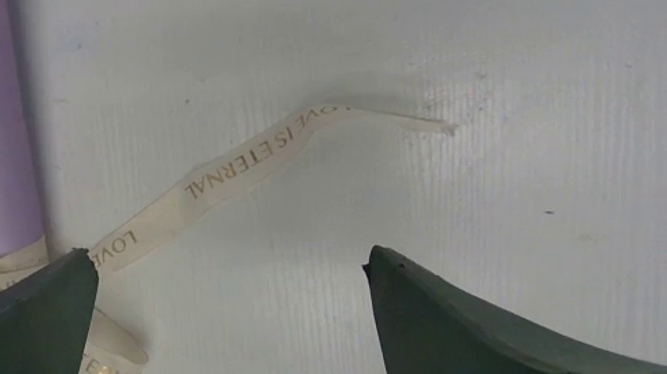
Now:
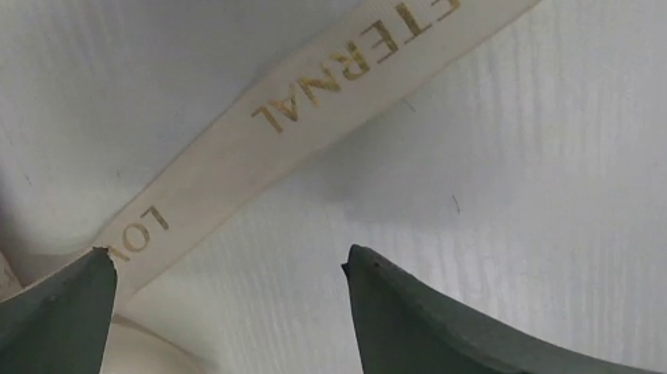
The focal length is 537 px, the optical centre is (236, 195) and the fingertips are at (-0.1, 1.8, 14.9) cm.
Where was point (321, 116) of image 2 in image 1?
[214, 193]
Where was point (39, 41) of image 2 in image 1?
[95, 142]
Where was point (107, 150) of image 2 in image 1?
[114, 198]
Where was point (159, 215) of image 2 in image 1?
[133, 235]
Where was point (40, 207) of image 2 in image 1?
[72, 224]
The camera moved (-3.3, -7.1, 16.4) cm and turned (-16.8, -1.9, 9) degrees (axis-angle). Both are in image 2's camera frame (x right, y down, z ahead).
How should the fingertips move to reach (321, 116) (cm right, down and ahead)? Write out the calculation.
Same point in image 1: (214, 193)
Lens distortion: small
Corrected for the turn = (214, 193) rotated by (16.8, 1.9, -9) degrees = (218, 34)
Disparity in x = 218 - 321 = -103 px
Pixels from centre = 218 - 236 = -18 px
Depth = (focal length × move right - pixels from centre × move ahead) / disparity = (537 × (-3.3) - (-18) × 16.4) / (-103) = (-1772.1 - (-295.2)) / (-103) = -1476.9 / (-103) = 14.3 cm
Right of the camera = (x - centre x) × depth / focal length = (321 - 236) × 14.3 / 537 = 2.3 cm
Down from the camera = (y - centre y) × depth / focal length = (116 - 195) × 14.3 / 537 = -2.1 cm
Offset = (right, down, depth) - fingertips = (2.3, -2.1, 14.3) - (-0.1, 1.8, 14.9) = (2.4, -3.9, -0.6) cm
Is that point where the fingertips would close? no
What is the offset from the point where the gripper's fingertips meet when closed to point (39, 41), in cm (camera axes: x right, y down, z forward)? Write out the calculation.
Same point in image 1: (95, 142)
Lens distortion: small
Corrected for the turn = (95, 142) rotated by (16.8, 1.9, -9) degrees = (85, -1)
Disparity in x = 85 - 39 = 46 px
Pixels from centre = 85 - 236 = -151 px
Depth = (focal length × move right - pixels from centre × move ahead) / disparity = (537 × (-3.3) - (-151) × 16.4) / 46 = (-1772.1 - (-2476.4)) / 46 = 704.3 / 46 = 15.3 cm
Right of the camera = (x - centre x) × depth / focal length = (39 - 236) × 15.3 / 537 = -5.6 cm
Down from the camera = (y - centre y) × depth / focal length = (41 - 195) × 15.3 / 537 = -4.4 cm
Offset = (right, down, depth) - fingertips = (-5.6, -4.4, 15.3) - (-0.1, 1.8, 14.9) = (-5.5, -6.2, 0.4) cm
Is that point where the fingertips would close? no
